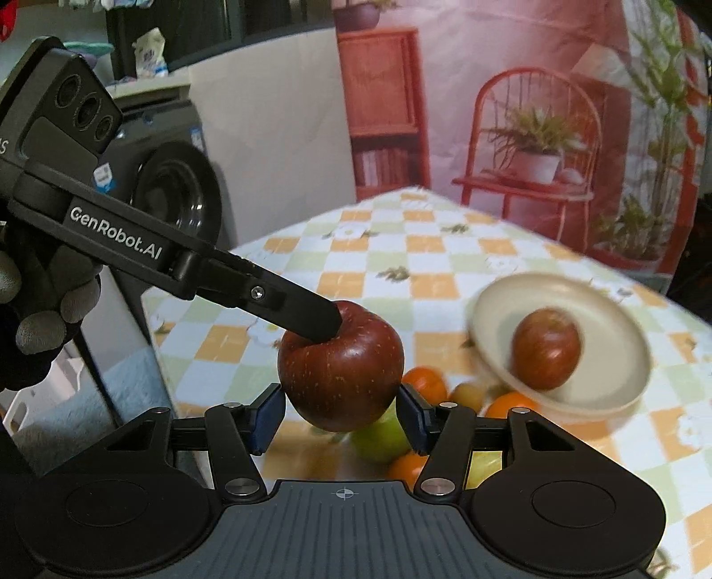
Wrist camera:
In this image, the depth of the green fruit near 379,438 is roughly 19 cm.
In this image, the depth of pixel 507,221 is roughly 87 cm.
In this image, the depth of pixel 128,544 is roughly 3 cm.
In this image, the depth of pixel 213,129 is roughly 112 cm.
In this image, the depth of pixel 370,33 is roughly 62 cm.
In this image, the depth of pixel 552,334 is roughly 21 cm.
